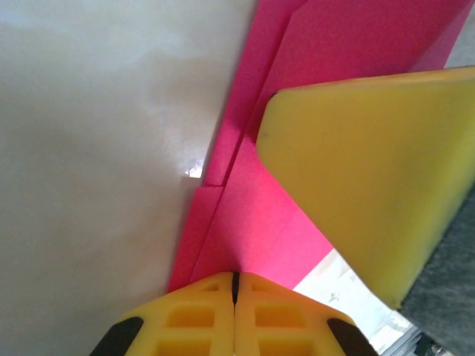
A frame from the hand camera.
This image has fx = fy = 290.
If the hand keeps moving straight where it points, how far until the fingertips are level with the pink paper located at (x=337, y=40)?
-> 1.4 cm.
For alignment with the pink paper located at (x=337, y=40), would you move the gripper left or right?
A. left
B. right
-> B
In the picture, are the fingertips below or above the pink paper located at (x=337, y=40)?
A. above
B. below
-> B
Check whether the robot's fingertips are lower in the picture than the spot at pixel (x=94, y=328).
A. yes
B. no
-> B
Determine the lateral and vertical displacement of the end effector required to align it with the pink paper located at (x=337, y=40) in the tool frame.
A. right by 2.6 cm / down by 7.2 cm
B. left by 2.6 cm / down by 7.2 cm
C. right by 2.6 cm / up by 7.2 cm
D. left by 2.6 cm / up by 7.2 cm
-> C
